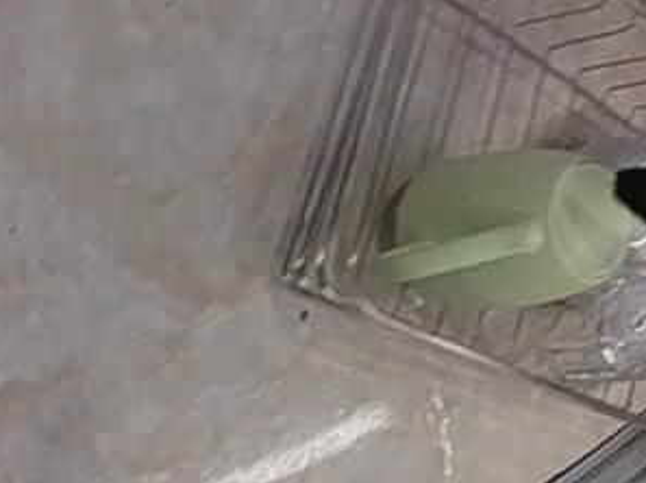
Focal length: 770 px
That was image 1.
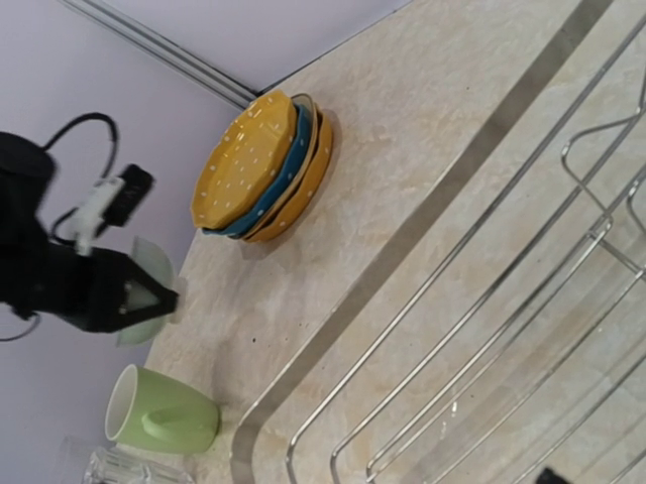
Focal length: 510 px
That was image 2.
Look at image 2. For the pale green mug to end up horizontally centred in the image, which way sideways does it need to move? right
